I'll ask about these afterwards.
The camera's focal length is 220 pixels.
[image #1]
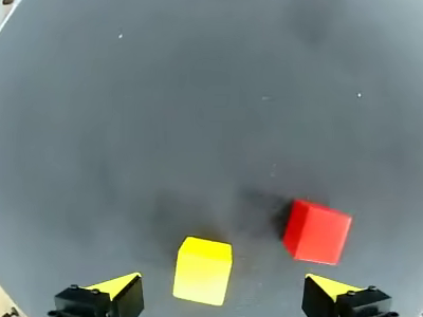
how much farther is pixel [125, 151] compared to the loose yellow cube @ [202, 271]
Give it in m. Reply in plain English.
The depth offset of pixel [125, 151] relative to the loose yellow cube @ [202, 271] is 0.038 m.

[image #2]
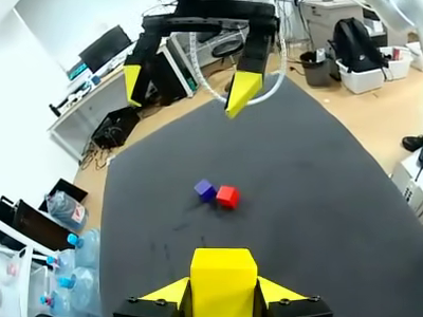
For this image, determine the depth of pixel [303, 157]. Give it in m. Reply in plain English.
Pixel [303, 157] is at a depth of 0.443 m.

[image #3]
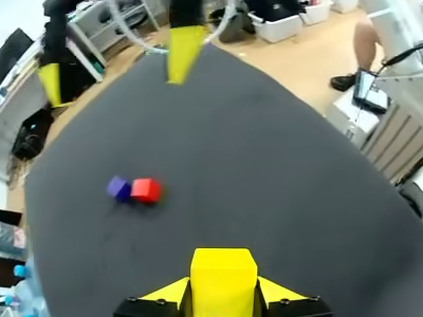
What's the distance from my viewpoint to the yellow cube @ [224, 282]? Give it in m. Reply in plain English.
Along the camera's viewing axis, the yellow cube @ [224, 282] is 0.090 m out.

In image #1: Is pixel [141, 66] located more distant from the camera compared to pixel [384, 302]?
yes

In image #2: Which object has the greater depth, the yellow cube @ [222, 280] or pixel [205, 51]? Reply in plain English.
Of the yellow cube @ [222, 280] and pixel [205, 51], the one sitting further away is pixel [205, 51].

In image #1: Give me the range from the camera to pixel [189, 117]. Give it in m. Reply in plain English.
Seen from the camera, pixel [189, 117] lies at a depth of 0.144 m.

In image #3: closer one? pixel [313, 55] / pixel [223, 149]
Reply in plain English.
Comparing how far pixel [313, 55] and pixel [223, 149] are from the camera, the nearer is pixel [223, 149].

